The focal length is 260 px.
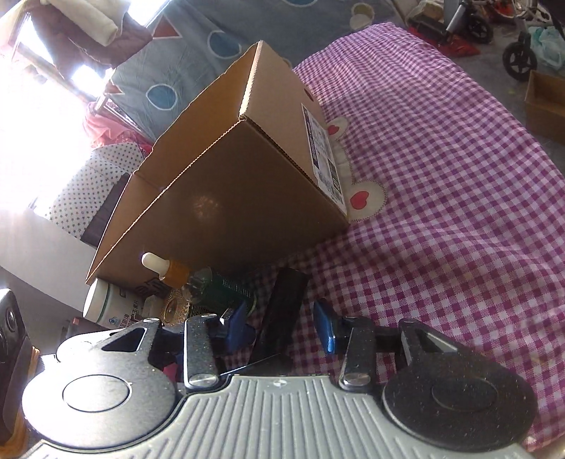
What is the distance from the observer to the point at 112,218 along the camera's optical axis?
32.1 centimetres

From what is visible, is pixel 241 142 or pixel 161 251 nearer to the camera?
pixel 241 142

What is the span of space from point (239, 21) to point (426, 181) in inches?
55.82

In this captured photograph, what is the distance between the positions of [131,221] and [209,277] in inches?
9.63

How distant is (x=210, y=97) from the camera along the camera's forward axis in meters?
0.28

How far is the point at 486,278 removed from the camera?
0.335 ft

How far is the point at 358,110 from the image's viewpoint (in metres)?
0.24

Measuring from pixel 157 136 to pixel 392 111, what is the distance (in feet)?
5.82

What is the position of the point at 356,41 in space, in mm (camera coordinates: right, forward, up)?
(119, 315, 313)

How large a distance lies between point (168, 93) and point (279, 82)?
1.55m

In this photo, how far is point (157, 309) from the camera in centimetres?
23.7

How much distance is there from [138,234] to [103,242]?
0.18 m

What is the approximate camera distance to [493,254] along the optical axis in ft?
0.34

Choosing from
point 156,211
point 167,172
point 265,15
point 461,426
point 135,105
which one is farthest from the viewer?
point 135,105

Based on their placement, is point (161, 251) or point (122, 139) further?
point (122, 139)

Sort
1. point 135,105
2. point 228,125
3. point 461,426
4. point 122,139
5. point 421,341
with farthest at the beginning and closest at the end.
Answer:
point 122,139 > point 135,105 > point 228,125 > point 421,341 > point 461,426

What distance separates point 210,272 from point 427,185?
0.16 m

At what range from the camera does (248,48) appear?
113.5 centimetres

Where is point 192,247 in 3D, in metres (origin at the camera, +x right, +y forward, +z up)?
(-0.067, 0.195, -0.005)

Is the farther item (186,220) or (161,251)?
(161,251)

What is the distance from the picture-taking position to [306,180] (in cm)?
14.5

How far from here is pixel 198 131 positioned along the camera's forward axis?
32.5cm

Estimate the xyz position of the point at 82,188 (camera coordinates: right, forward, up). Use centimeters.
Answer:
(-91.4, 95.3, 24.4)
